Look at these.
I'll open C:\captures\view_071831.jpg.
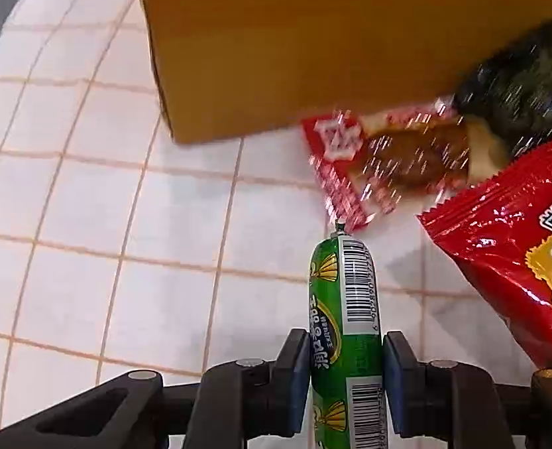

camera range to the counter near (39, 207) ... 24 cm
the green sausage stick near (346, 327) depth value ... 13 cm
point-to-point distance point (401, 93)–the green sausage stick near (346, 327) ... 16 cm
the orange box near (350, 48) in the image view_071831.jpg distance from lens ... 21 cm
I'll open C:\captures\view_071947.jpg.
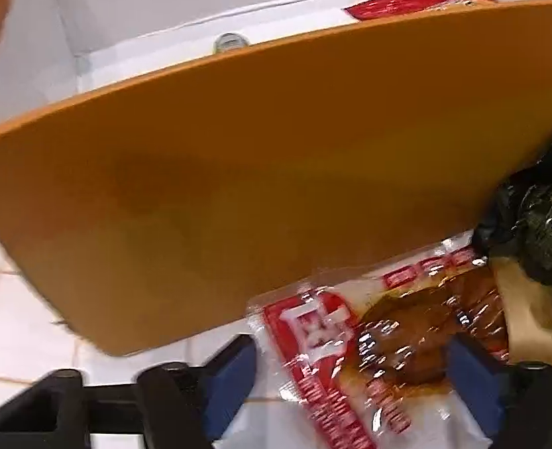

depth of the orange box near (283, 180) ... 13 cm
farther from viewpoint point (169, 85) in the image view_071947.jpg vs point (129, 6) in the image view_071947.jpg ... point (129, 6) in the image view_071947.jpg
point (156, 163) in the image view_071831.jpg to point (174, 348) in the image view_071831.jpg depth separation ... 4 cm
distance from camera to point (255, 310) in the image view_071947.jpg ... 18 cm
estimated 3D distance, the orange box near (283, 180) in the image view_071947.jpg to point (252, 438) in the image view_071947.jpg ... 9 cm
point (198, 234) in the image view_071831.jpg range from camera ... 23 cm
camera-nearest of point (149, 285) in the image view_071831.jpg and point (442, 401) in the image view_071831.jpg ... point (442, 401) in the image view_071831.jpg
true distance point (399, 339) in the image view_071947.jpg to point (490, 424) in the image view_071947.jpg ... 6 cm
